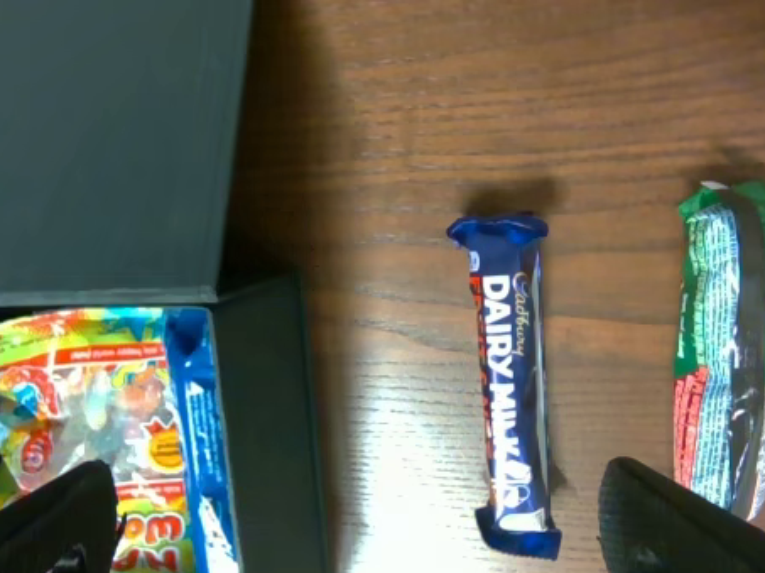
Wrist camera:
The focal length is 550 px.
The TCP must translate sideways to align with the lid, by 12.4 centimetres left.
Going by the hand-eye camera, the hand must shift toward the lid up.
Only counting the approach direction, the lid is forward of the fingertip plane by 14.5 centimetres.
